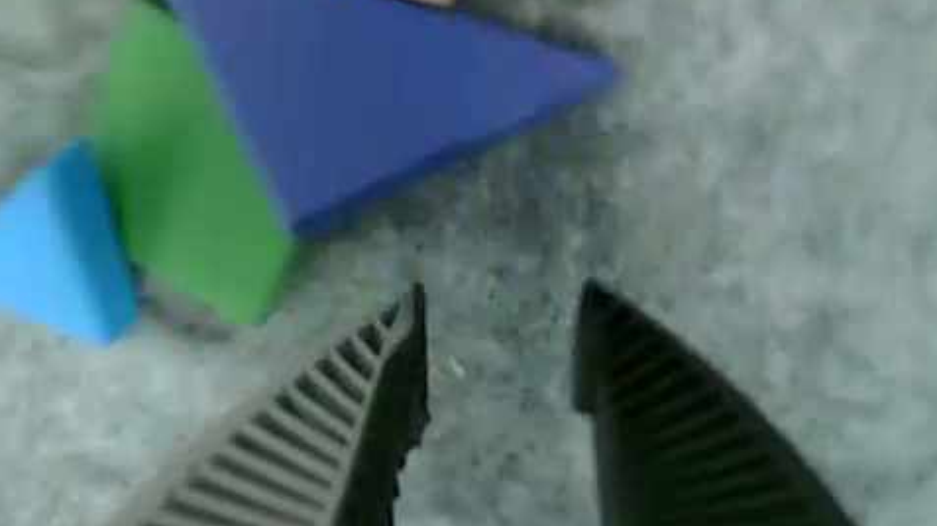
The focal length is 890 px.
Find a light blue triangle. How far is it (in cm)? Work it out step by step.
Position in the image: (48, 254)
Endpoints: (0, 201), (123, 333)
Span in the image = sqrt((123 - 0)^2 + (333 - 201)^2) = 180 px
True span ≈ 2.5 cm
Distance from the camera = focal length * true span / span in the image = 890 * 2.5 / 180 = 12.4 cm
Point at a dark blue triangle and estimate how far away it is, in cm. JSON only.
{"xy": [362, 89], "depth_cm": 10.3}
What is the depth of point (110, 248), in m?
0.119
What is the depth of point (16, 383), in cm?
13.9
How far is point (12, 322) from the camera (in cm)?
13.5
